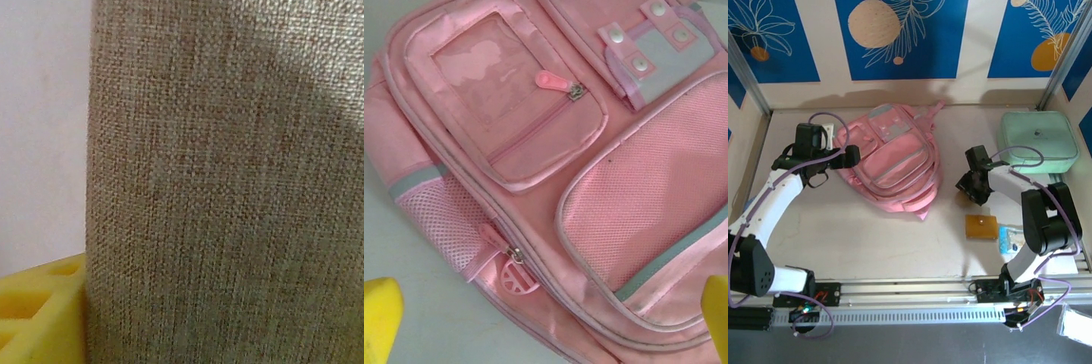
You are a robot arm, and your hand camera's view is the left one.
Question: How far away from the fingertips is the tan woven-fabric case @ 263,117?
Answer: 50 mm

